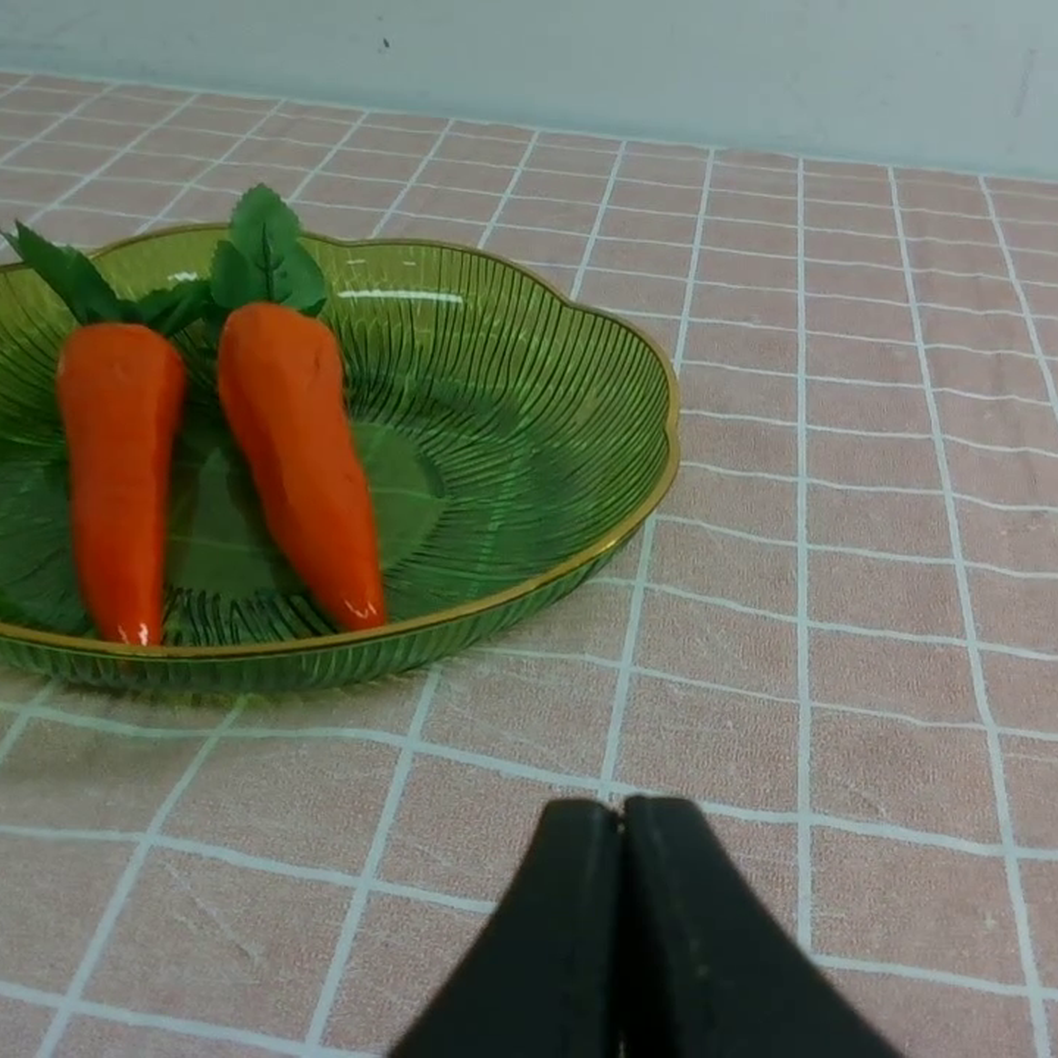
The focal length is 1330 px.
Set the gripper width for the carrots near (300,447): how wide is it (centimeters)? 3.6 cm.
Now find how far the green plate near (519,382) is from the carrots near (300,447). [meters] 0.098 m.
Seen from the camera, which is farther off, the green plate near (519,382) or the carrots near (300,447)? The green plate.
